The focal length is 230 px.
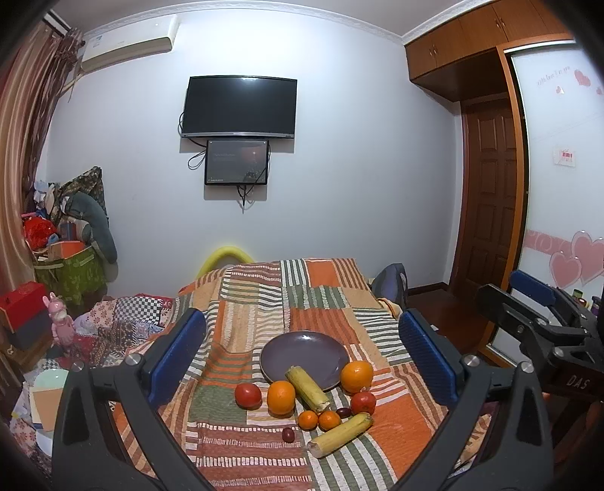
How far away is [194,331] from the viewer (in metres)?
0.100

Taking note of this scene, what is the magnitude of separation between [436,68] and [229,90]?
159.6 cm

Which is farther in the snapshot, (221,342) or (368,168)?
(368,168)

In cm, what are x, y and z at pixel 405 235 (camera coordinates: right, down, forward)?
(90.1, -6.7, 188.6)

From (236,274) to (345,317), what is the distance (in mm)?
387

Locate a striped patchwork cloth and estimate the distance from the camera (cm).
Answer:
(325,295), 76.0 cm

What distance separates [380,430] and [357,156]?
1657 millimetres

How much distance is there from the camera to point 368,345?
52.2 centimetres

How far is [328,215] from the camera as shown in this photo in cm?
164.5

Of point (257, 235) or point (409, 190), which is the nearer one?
point (257, 235)

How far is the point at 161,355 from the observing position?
0.072 meters

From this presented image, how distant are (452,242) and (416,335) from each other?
8.072 ft

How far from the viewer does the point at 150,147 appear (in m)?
1.191

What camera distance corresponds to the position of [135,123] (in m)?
1.112

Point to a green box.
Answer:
(72, 272)

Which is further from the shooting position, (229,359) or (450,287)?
(450,287)

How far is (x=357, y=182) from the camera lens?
164.9cm

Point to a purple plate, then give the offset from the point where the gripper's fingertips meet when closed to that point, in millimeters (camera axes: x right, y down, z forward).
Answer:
(304,353), offset (5, 217, 357)

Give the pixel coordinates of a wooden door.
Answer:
(487,196)

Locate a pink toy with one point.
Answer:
(60, 321)

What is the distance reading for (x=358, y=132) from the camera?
1.559 metres

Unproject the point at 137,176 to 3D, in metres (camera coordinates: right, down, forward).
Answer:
(-1.097, -0.445, 1.210)
